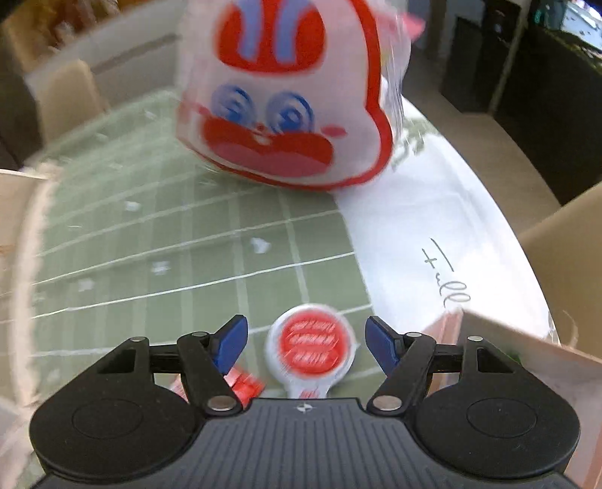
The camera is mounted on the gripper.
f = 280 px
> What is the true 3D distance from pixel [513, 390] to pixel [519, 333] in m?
about 0.108 meters
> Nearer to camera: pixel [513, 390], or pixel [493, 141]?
pixel [513, 390]
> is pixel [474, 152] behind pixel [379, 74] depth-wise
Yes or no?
yes
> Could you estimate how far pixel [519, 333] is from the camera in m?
about 0.127 meters
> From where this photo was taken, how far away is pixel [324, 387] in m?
about 0.174 meters
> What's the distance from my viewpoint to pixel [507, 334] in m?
about 0.130 meters
